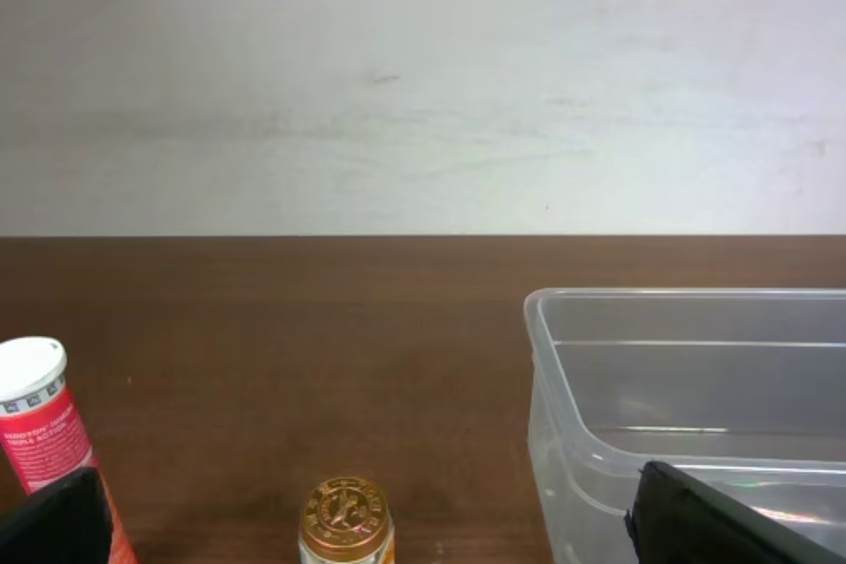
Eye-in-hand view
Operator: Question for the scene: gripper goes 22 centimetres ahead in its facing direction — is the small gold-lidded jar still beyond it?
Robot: nope
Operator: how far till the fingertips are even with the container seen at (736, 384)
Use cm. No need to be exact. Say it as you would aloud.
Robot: nineteen centimetres
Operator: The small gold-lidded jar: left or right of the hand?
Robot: left
